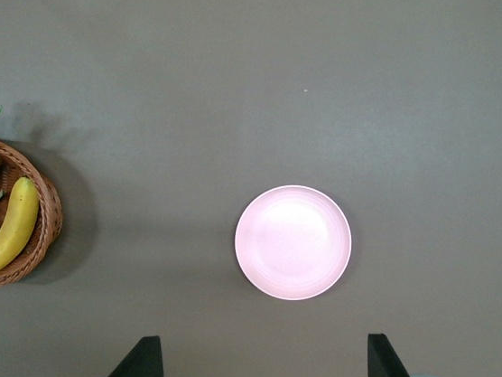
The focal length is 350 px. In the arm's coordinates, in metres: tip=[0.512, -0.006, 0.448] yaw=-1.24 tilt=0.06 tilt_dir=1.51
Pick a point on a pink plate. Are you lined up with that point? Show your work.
Pink plate: at (292, 231)
Going straight down, the gripper lands at: (294, 225)
Gap right in the picture ≈ -0.002 m
Gap up in the picture ≈ -0.010 m
Picture right, in the arm's axes = (cos(yaw), sin(yaw)) = (cos(-1.24), sin(-1.24)) = (0.325, -0.946)
Picture up, in the arm's axes = (-sin(yaw), cos(yaw)) = (0.946, 0.325)
Move = gap right × picture right + gap up × picture up = -0.002 × (0.325, -0.946) + (-0.010) × (0.946, 0.325) = (-0.010, -0.001) m
Goal = tip + move = (0.512, -0.006) + (-0.010, -0.001) = (0.502, -0.007) m
Distance to move = √((-0.010)² + (-0.001)²) = 0.010 m
Lined up (within 0.02 m)? 0.010 < 0.02, so yes
